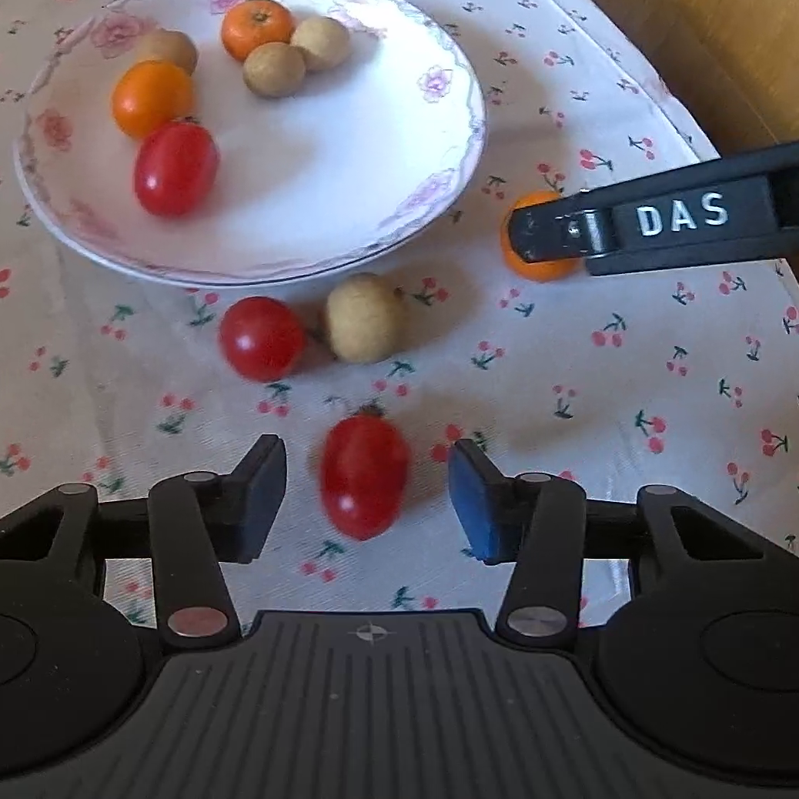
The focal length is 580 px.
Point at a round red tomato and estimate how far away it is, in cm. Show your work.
Pixel: (261, 338)
Edges: (226, 310), (293, 365)
Size in the image = sqrt((293 - 226)^2 + (365 - 310)^2) = 87 px
True size: about 2.7 cm
Depth = focal length * true size / size in the image = 580 * 2.7 / 87 = 18.0 cm
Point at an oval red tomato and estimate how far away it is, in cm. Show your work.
Pixel: (365, 476)
Edges: (353, 538), (373, 410)
Size in the image = sqrt((373 - 353)^2 + (538 - 410)^2) = 130 px
True size: about 3.5 cm
Depth = focal length * true size / size in the image = 580 * 3.5 / 130 = 15.6 cm
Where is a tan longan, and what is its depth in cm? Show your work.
Pixel: (365, 316)
Edges: (324, 322), (406, 316)
Size in the image = sqrt((406 - 324)^2 + (322 - 316)^2) = 82 px
True size: about 2.6 cm
Depth = focal length * true size / size in the image = 580 * 2.6 / 82 = 18.4 cm
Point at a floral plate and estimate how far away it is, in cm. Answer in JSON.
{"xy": [295, 215], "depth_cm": 21.6}
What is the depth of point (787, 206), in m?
0.079
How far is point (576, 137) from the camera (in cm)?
26.5
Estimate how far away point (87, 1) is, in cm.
27.3
